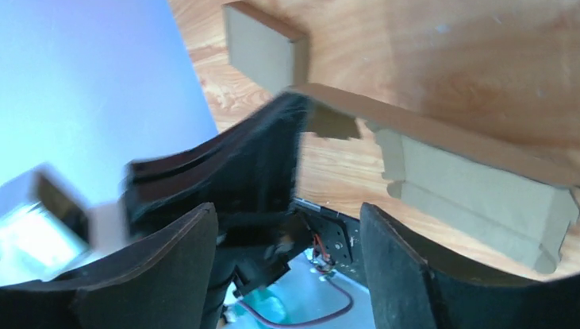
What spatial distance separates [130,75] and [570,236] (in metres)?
0.69

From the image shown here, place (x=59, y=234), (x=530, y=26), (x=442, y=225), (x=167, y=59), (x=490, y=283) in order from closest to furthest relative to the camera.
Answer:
(x=490, y=283) < (x=59, y=234) < (x=530, y=26) < (x=442, y=225) < (x=167, y=59)

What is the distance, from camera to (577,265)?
0.24m

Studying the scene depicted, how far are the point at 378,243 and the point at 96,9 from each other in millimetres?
689

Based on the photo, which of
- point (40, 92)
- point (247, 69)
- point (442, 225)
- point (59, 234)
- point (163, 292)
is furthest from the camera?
point (40, 92)

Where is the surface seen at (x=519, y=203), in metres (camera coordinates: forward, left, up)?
(0.259, -0.176, -0.030)

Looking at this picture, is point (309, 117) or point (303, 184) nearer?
point (309, 117)

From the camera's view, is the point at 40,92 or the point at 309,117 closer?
the point at 309,117

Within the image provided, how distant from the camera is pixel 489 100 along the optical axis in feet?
0.80

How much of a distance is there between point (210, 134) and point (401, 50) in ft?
1.78

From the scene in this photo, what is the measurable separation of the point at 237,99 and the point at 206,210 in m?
0.46

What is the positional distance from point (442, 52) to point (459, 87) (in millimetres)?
30

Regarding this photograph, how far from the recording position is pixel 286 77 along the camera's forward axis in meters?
0.39

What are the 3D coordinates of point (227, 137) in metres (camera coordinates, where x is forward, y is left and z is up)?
(0.213, 0.039, 0.017)

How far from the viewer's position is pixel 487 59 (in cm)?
23.3

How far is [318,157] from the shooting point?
455 mm

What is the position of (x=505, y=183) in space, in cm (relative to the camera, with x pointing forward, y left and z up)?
(26.1, -16.6, -1.4)

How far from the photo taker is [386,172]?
0.36 metres

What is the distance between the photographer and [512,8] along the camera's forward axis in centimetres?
20.9

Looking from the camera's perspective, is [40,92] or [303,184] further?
[40,92]

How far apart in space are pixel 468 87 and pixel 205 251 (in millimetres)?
225

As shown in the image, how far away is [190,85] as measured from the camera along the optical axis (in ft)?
2.35

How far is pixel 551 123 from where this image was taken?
21.9 centimetres
